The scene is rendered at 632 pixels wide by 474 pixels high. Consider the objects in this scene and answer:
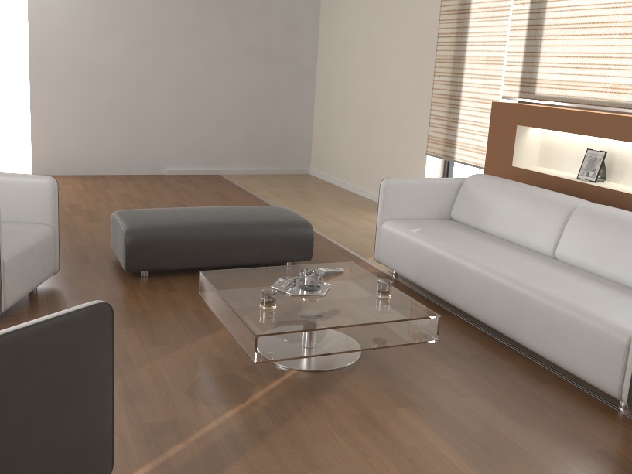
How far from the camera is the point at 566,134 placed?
5.07 m

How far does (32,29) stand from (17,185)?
4.03 m

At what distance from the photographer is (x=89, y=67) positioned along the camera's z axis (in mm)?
7610

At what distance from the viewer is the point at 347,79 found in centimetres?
793

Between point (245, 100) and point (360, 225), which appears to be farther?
point (245, 100)

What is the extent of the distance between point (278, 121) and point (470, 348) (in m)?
5.62

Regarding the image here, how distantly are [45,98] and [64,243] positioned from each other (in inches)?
123

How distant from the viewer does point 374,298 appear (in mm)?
3342

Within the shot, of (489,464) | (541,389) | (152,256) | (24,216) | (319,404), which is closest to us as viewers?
(489,464)

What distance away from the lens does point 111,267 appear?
4555mm

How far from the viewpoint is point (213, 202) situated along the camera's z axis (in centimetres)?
684

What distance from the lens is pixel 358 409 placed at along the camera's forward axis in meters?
2.88

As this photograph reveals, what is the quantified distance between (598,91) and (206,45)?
4913mm

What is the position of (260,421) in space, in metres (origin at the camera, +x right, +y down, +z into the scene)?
(-0.22, 0.73, 2.74)

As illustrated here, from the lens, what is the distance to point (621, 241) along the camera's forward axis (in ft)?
11.9

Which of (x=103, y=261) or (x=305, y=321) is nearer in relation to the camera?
(x=305, y=321)

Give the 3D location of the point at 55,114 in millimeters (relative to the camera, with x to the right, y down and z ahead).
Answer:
(-2900, -1368, 7584)

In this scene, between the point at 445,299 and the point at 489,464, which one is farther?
the point at 445,299

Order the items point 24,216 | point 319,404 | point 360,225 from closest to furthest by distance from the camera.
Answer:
point 319,404 < point 24,216 < point 360,225

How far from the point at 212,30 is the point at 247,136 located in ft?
4.41

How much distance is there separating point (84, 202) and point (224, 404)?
163 inches

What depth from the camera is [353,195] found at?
25.3 ft

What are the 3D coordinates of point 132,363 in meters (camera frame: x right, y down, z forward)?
(-0.84, 0.58, 3.17)
